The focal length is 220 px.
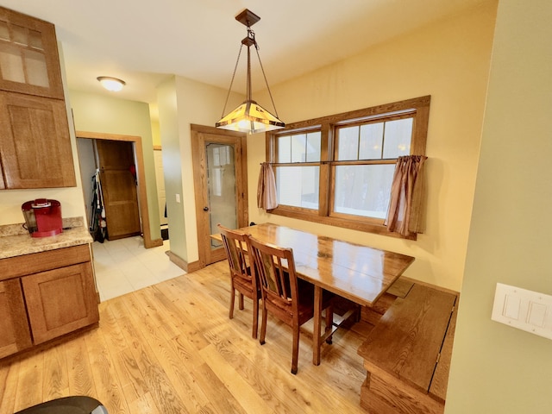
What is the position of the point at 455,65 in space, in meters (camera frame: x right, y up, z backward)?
(1.49, 1.17, -1.84)

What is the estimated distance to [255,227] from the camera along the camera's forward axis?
299cm

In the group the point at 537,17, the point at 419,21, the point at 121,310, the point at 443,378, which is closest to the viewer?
the point at 537,17

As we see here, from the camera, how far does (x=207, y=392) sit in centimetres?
154

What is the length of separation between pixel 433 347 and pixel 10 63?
372cm

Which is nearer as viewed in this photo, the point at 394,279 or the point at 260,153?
the point at 394,279

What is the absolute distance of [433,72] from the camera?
1.95 m

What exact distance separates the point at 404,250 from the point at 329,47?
2221mm

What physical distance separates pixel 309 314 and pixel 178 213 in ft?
8.05

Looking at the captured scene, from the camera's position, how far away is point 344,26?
1.97m

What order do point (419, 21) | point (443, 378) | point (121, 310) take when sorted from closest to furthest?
1. point (443, 378)
2. point (419, 21)
3. point (121, 310)

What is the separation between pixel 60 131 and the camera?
6.58 feet

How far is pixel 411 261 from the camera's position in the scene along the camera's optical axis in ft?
6.07

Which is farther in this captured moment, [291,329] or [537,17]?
[291,329]

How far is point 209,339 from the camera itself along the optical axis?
6.63 feet

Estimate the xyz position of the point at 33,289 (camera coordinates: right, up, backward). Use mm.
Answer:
(-1921, -652, -1758)

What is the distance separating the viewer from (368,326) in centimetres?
217

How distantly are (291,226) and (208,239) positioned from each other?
1300 millimetres

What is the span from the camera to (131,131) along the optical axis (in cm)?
388

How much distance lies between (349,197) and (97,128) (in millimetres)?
4000

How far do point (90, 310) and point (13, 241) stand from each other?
86 centimetres

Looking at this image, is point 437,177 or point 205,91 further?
point 205,91

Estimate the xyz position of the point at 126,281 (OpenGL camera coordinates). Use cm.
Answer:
(-207, -103, -308)
